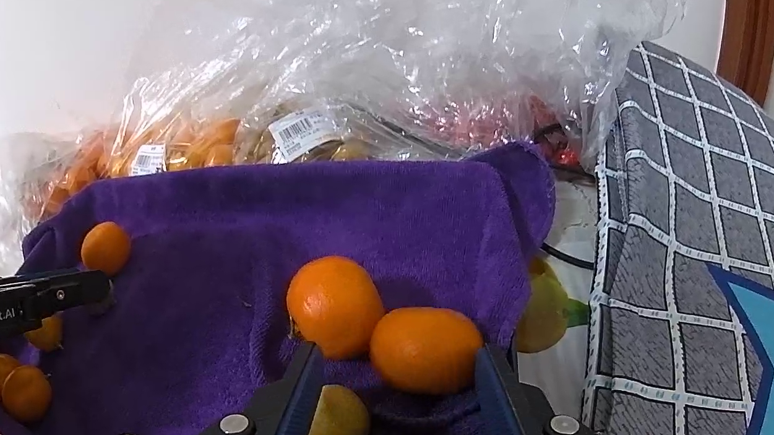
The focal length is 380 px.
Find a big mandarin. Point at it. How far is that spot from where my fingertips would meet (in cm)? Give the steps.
Where the fingertips would meet: pixel (402, 358), depth ≈ 12.9 cm
Big mandarin: pixel (335, 306), depth ≈ 14.0 cm
Ahead = object depth − fingertip depth = 14.0 − 12.9 = 1.1 cm
Right of the fingertips ≈ -2.5 cm
Down from the fingertips ≈ -1.7 cm
Distance = √(ahead² + right² + down²) = √(1.1² + (-2.5)² + (-1.7)²) = 3.2 cm
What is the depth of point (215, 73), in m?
0.296
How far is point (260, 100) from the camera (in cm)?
29.3
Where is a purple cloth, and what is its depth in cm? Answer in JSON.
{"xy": [193, 331], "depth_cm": 17.5}
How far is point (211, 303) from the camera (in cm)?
18.9
